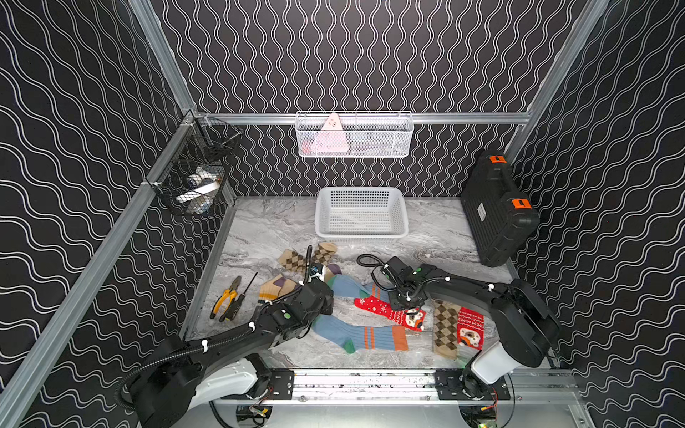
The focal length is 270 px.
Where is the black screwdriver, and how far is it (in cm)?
(233, 309), 87.8 cm
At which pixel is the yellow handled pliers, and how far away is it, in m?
(222, 305), 0.910 m
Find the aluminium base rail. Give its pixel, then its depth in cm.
(288, 388), 74.7 cm
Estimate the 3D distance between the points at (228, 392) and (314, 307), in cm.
25.3
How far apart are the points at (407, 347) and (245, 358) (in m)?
0.474
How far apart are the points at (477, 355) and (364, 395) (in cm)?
32.8
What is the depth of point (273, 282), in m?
0.943
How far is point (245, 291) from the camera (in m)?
0.938
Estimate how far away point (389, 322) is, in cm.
87.2
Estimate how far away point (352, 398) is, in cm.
74.8
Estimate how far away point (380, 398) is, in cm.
75.1
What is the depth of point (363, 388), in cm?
76.0
